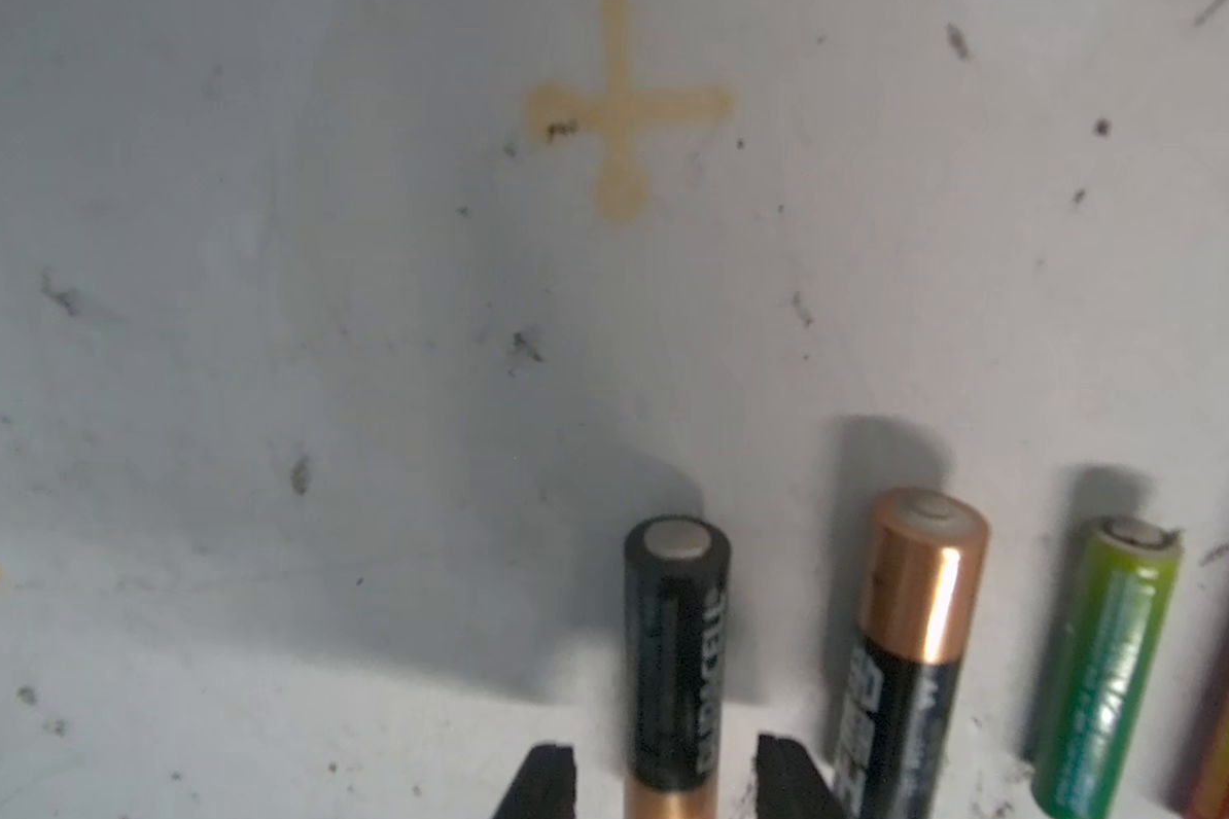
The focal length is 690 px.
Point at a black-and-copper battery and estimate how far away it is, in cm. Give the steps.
Pixel: (671, 692)
Opposite edges: (630, 700), (721, 700)
Span in pixels = 721 - 630 = 91 px
Actual span ≈ 1.2 cm
Depth = focal length · actual span / span in pixels = 690 · 1.2 / 91 = 9.1 cm
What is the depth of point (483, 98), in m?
0.082
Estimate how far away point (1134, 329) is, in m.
0.087
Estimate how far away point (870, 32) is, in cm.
7.8
